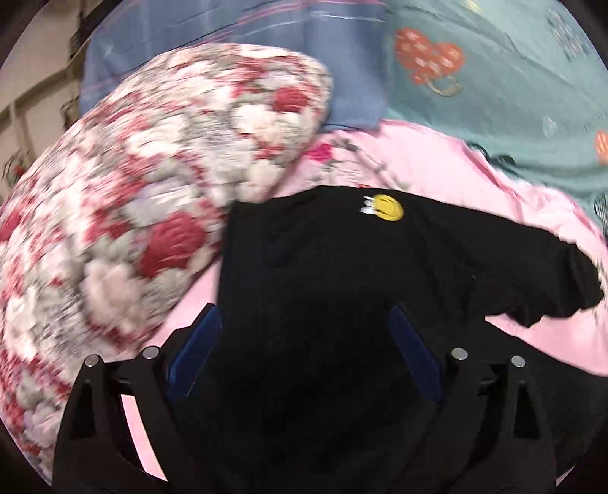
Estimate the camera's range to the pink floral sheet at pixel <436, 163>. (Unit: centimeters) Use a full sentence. In this image, the depth of the pink floral sheet at pixel <436, 163> is roughly 38 cm.
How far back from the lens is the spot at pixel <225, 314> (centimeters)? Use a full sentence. The distance between the lens and the spot at pixel <225, 314> is 20 cm.
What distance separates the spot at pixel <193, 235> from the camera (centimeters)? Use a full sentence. Measured from the camera, the spot at pixel <193, 235> is 22 cm away.
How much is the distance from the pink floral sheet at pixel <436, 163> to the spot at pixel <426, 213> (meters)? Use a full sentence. The direct distance between the pink floral sheet at pixel <436, 163> and the spot at pixel <426, 213> works out to 0.17 m.
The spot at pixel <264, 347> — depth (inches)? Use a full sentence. The spot at pixel <264, 347> appears at a camera distance of 7 in.
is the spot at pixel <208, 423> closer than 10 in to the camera Yes
